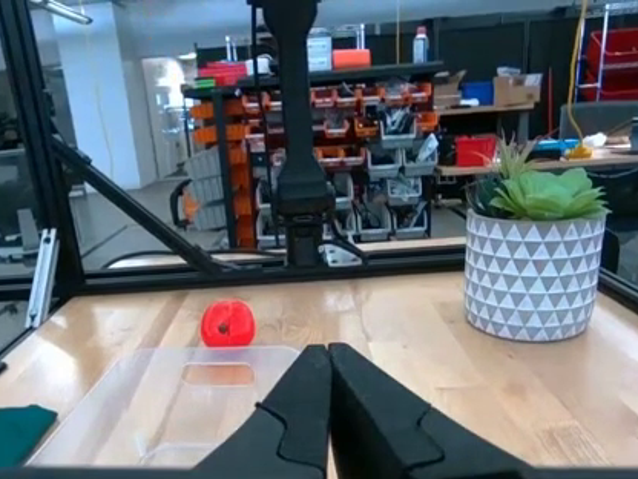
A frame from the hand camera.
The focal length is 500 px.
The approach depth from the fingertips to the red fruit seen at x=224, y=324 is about 37.7 centimetres.
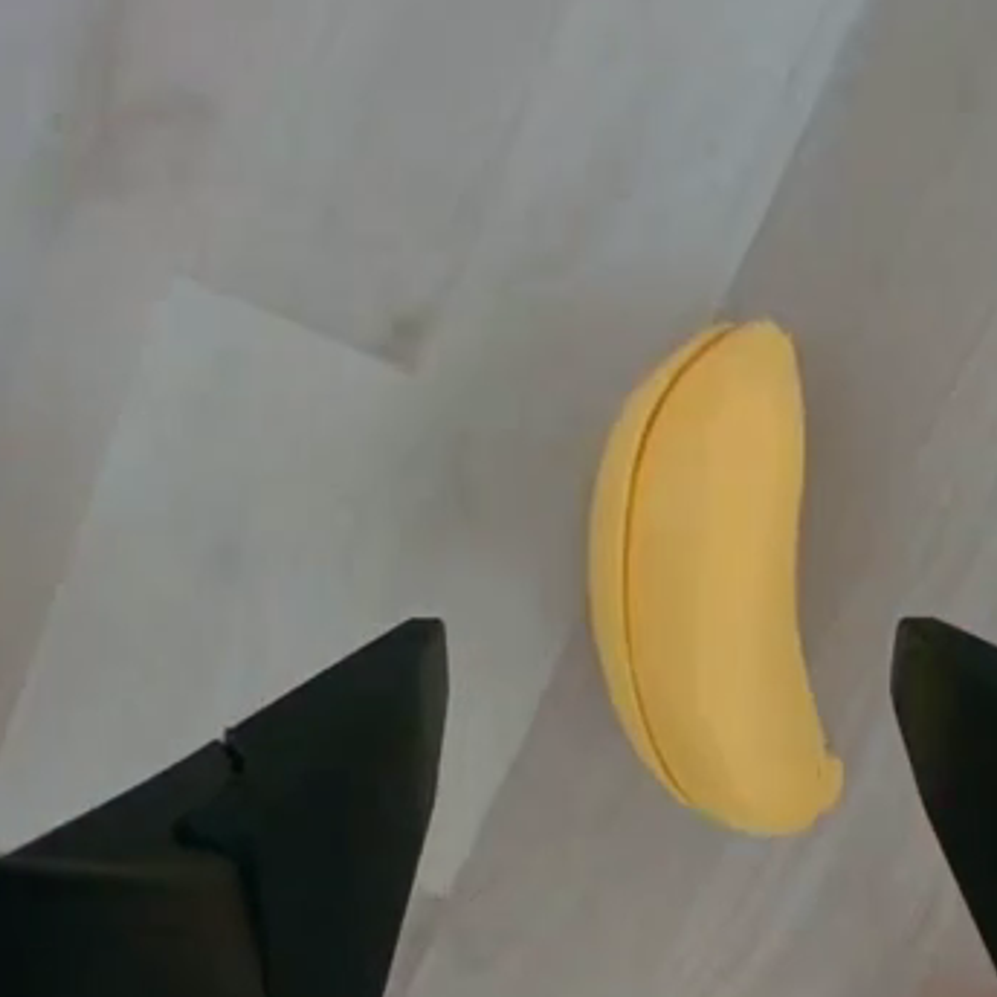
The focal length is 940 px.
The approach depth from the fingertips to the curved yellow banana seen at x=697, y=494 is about 4.2 centimetres.
